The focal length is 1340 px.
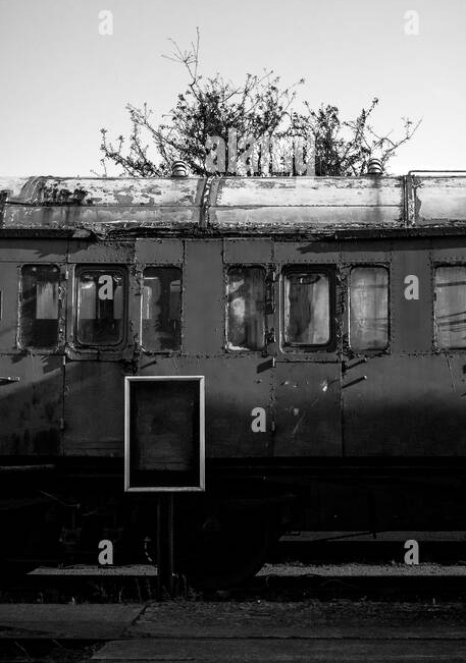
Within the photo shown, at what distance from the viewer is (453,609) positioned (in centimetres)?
1174

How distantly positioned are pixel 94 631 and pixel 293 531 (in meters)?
4.12

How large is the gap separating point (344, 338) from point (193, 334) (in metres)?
1.58

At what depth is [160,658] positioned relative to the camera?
917cm

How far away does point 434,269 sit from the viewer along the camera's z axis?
46.3 ft

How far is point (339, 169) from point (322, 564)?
20.1m

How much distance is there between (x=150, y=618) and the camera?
10995 millimetres

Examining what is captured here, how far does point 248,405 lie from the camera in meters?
14.0

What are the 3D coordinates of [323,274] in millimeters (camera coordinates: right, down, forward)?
(961, -605, 14154)

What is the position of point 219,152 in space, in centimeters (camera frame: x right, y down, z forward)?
(-34, -461, 3417)

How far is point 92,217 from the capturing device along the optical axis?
14.5m

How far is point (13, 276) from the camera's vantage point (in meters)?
14.3

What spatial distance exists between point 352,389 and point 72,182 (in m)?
4.00

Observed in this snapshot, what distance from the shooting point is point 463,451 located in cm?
1381

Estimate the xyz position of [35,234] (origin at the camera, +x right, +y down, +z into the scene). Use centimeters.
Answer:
(-211, -103, 1425)

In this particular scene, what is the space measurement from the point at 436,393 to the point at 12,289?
459 cm

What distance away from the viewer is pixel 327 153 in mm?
34825

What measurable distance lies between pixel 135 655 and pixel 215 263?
18.6 feet
